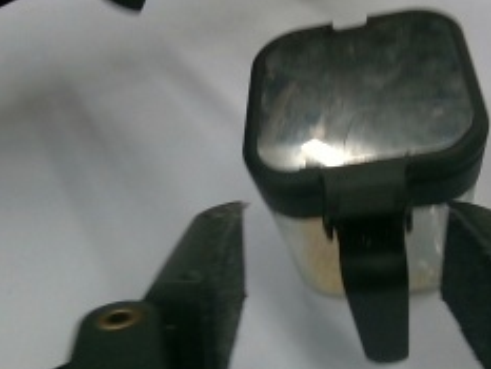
### Confirm or deny: the container at pixel (367, 125) is wider than 100 mm. Write 1 for yes and 0 for no.
0

### How much distance separates the camera from the container at pixel (367, 125)? Reply in plain English.
From the viewpoint of this photo, the container at pixel (367, 125) is 136 mm away.

### What is the maximum extent of the container at pixel (367, 125)? Reply in plain English.
Based on the photo, the length of the container at pixel (367, 125) is estimated at 107 mm.

